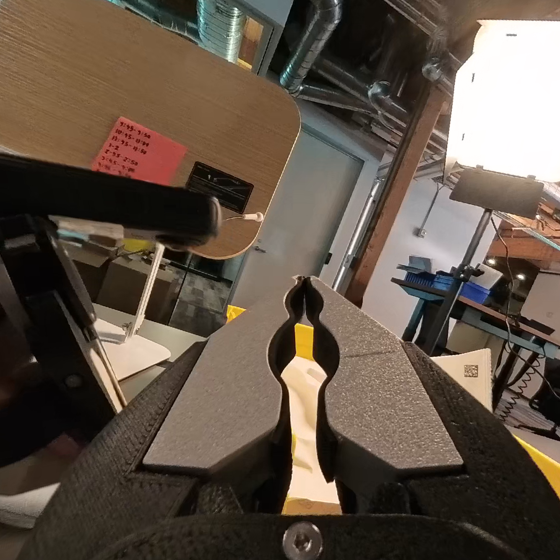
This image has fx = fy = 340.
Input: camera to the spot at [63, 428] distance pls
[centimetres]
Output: Maybe 15.0 centimetres.
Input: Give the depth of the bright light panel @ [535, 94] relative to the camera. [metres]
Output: Close to 0.554 metres.
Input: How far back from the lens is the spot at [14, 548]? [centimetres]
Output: The depth is 16.0 centimetres.
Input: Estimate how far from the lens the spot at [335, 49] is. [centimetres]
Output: The spot at [335, 49] sits about 343.9 centimetres away.
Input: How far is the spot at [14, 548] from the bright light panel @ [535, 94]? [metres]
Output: My estimate is 0.800 metres.
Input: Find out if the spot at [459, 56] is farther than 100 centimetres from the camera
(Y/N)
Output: Y
